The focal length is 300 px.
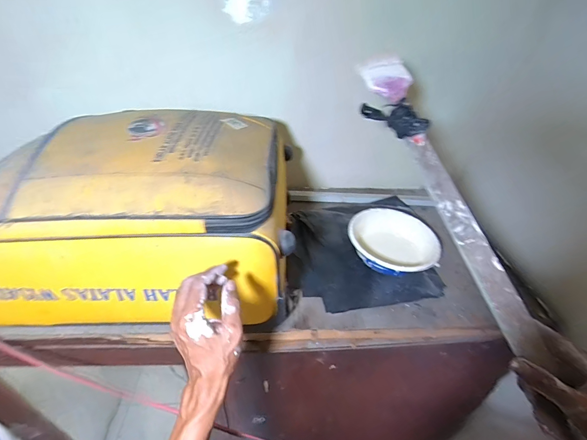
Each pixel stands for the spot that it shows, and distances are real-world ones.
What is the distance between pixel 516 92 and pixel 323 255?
1.964 feet

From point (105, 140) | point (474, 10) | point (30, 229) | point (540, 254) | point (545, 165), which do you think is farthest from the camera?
point (540, 254)

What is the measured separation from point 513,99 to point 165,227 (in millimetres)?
832

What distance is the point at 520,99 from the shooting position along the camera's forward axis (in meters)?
0.703

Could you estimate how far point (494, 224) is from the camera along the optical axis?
1073 mm

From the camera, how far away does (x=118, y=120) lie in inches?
21.19

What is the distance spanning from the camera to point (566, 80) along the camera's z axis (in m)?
0.523

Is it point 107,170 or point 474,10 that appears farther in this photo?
point 474,10

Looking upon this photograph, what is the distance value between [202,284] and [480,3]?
1.094 meters

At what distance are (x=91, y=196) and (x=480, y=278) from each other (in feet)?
1.743

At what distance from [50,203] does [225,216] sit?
0.822 feet

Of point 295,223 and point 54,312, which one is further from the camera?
point 295,223

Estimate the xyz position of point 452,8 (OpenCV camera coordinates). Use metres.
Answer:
(0.521, -0.693, 0.989)

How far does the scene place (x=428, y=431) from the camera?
2.820 ft

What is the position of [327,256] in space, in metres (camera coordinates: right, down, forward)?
(0.078, 0.084, 0.700)

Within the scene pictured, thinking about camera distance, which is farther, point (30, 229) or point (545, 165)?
point (545, 165)

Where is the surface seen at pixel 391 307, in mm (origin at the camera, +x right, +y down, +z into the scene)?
(196, 176, 607)

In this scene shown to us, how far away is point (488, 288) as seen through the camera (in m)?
0.363

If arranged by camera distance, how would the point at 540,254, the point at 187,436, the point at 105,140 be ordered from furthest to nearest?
the point at 540,254, the point at 105,140, the point at 187,436

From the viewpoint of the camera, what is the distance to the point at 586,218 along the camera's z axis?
70.6cm

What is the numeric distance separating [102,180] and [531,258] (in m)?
1.272

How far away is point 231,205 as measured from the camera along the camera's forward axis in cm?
42.7

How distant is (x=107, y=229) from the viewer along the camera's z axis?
42.0cm
